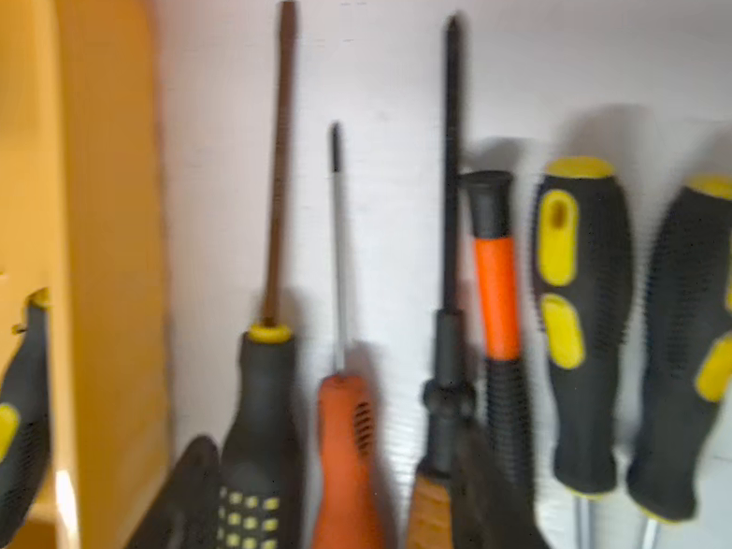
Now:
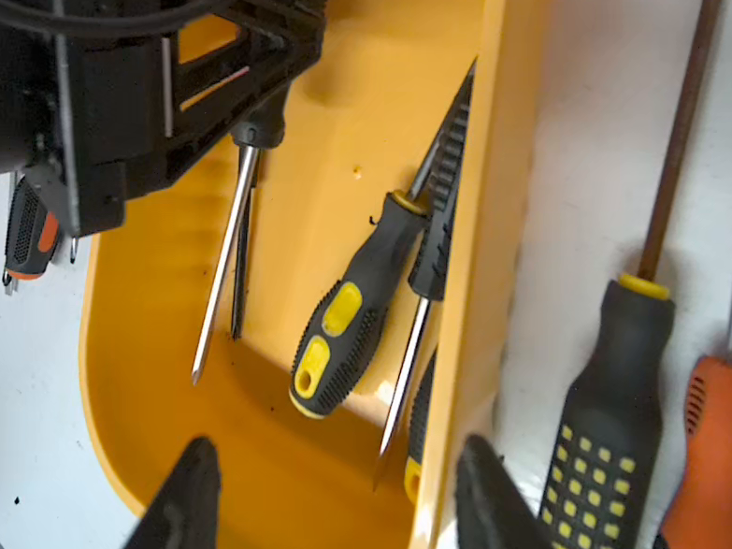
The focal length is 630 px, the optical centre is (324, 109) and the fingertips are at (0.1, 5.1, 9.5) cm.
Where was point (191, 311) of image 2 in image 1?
out of view
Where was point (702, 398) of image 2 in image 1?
[323, 419]
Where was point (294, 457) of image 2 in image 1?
out of view
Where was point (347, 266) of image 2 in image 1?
out of view
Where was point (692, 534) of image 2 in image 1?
[330, 543]
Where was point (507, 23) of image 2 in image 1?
[69, 117]
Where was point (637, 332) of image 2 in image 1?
[265, 378]
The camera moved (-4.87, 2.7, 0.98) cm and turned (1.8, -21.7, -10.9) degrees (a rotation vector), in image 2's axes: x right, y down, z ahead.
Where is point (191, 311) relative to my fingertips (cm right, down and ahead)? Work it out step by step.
Match in image 1: out of view, so can't triangulate
Estimated depth ≈ 28.4 cm
Right of the camera ≈ -6.0 cm
Down from the camera ≈ 8.5 cm
From the fingertips = (right, down, depth) − fingertips = (-6.0, 8.5, 28.4) − (0.1, 5.1, 9.5) = (-6.1, 3.4, 18.9) cm
If I closed now, would that point be between the fingertips? no
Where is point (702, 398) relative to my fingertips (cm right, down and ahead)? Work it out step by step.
Match in image 1: (323, 419)
Lens distortion: small
Corrected for the turn = (323, 419) rotated by (-1.8, 21.7, 10.9) degrees = (506, 480)
Parallax in x = 506 − 702 = -196 px
Pixels from centre = 506 − 324 = 182 px
Depth = (focal length × move right − pixels from centre × move ahead) ÷ parallax = (630 × (-4.87) − 182 × 0.98) ÷ (-196) = (-3068.1 − 178.36) ÷ (-196) = -3246.46 ÷ (-196) = 16.6 cm
Right of the camera ≈ 10.0 cm
Down from the camera ≈ 7.1 cm
From the fingertips = (right, down, depth) − fingertips = (10.0, 7.1, 16.6) − (0.1, 5.1, 9.5) = (9.9, 2.0, 7.1) cm
If I closed now, would that point be between the fingertips? no
